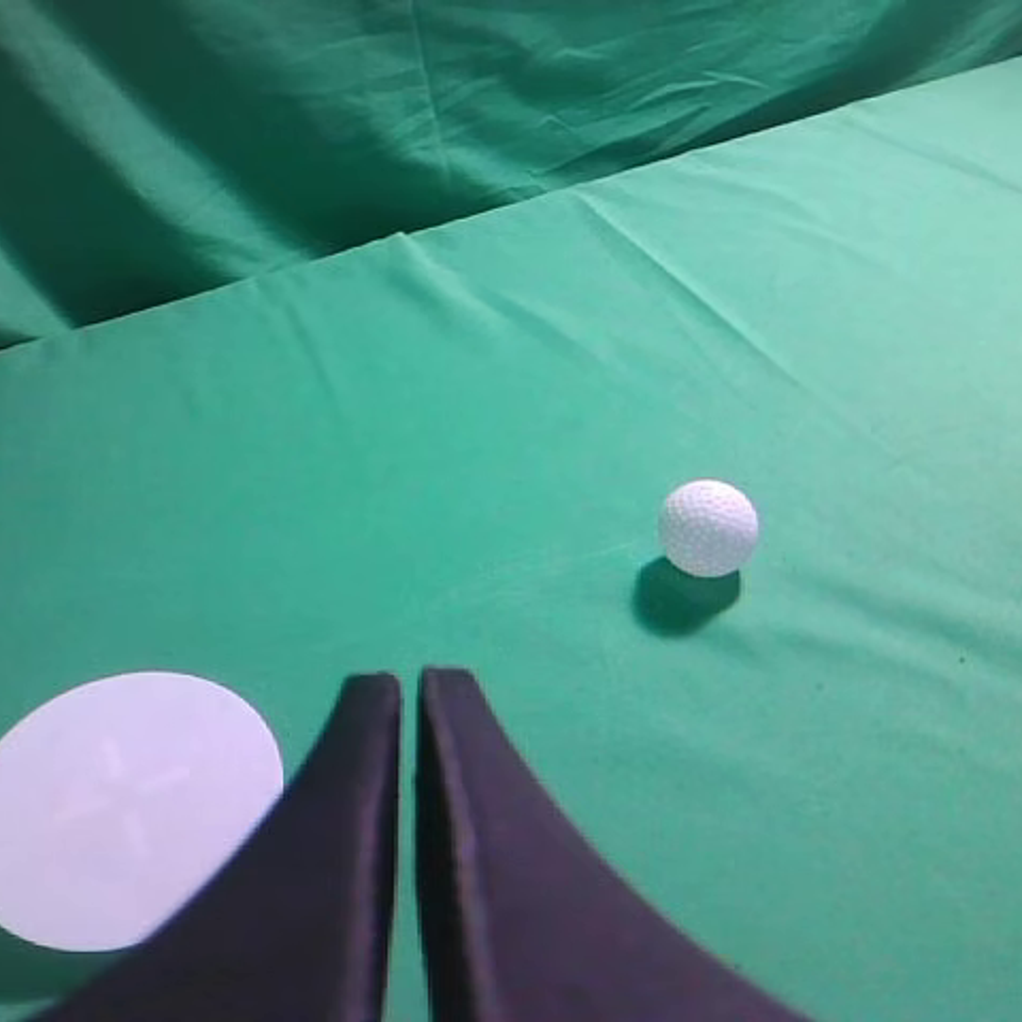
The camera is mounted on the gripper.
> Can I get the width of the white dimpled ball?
That'd be about 38mm.
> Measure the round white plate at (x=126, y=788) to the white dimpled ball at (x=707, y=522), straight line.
About 250mm apart.
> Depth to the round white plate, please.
It's 393mm away.
